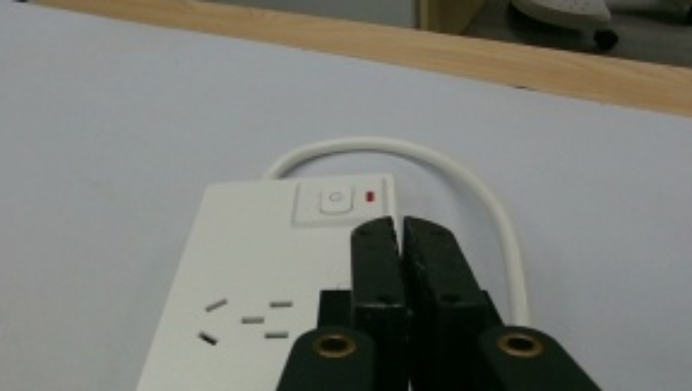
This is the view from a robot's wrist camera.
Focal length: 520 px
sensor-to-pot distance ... No pot in this image
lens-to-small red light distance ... 214 mm
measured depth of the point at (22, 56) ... 425 mm
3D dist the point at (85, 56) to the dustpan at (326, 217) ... Not in this picture
